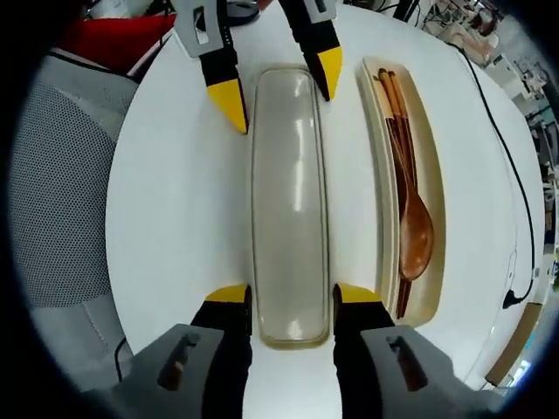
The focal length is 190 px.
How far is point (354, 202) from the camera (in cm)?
12.6
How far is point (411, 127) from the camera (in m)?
0.12
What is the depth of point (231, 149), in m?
0.13
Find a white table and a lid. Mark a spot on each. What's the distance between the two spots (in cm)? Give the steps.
White table: at (183, 192), depth ≈ 12.8 cm
Lid: at (288, 192), depth ≈ 12.5 cm
Gap across the image ≈ 8.3 cm
Depth gap = 12.8 - 12.5 = 0.3 cm
Distance = √(gap across the image² + depth gap²) = √(8.3² + 0.3²) = 8.3 cm
